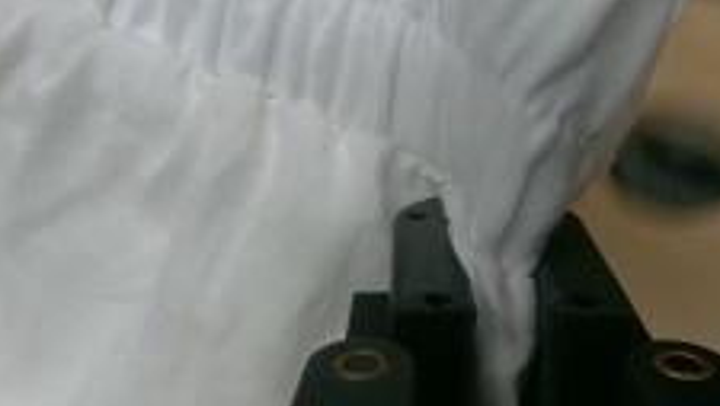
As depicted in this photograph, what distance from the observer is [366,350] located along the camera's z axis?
0.235 feet

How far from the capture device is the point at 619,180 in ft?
0.755

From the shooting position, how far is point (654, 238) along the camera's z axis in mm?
214

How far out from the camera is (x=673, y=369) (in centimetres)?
7.0

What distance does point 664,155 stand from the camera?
0.763ft

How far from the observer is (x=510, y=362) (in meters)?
0.084
